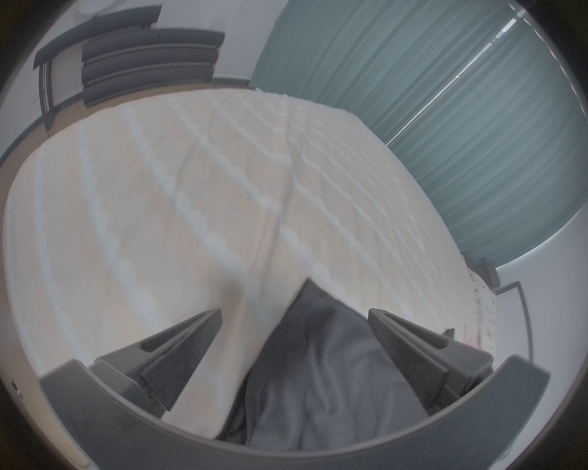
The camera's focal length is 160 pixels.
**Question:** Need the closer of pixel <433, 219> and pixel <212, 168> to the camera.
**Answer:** pixel <212, 168>

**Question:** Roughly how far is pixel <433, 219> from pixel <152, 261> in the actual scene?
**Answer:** ~0.999m

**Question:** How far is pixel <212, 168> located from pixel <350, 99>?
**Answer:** ~1.507m

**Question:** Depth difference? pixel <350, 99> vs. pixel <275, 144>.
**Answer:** ~0.805m

